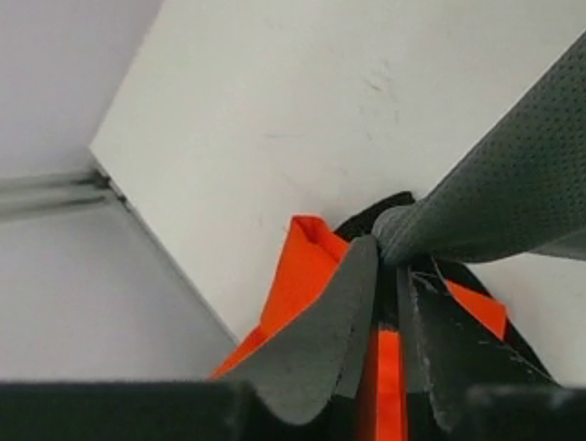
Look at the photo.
Distance of the surface at (471, 326) from the lens, in mm?
That's 96 mm.
Of the two, the surface at (544, 33) and the surface at (311, 324), which one is farther back?
The surface at (544, 33) is further away.
What's the depth of the surface at (281, 70) in this frame, in mm?
Maybe 593 mm.
If you stretched a string from the surface at (544, 33) straight to the surface at (214, 350), how long would it be, in mm?
About 443 mm, straight-line.
Answer this for the image: the surface at (214, 350) closer to the camera than the surface at (524, 366)?
No.
